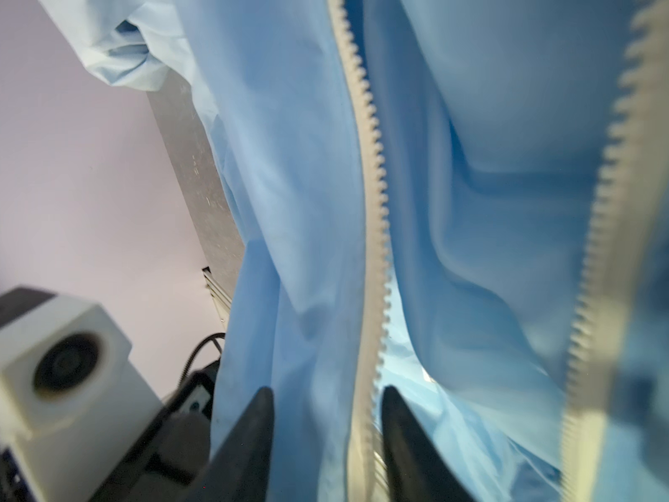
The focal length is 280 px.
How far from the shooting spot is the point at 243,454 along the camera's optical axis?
70mm

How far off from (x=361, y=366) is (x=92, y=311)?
0.317ft

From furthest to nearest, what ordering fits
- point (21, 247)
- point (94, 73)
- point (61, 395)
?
point (21, 247) > point (94, 73) > point (61, 395)

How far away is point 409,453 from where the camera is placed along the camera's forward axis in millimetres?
64

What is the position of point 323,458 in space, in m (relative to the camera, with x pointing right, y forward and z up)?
(-0.003, 0.082, -0.056)

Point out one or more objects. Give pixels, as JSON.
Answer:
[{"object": "zipper", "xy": [373, 195]}]

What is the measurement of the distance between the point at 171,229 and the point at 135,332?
0.247 meters

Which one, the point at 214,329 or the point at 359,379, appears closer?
the point at 359,379

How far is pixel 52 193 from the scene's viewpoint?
49.0cm

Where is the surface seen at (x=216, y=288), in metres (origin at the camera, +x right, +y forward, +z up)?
(-0.291, 0.689, -0.084)

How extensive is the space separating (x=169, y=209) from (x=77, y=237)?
0.169 metres

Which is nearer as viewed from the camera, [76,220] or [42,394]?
[42,394]

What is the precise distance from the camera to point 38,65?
43.4cm

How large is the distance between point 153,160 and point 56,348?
0.594 m

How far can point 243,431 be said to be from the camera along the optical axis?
75 millimetres

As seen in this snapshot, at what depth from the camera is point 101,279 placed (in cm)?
58.2

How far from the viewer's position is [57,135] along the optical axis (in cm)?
47.2

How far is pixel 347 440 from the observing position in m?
0.080
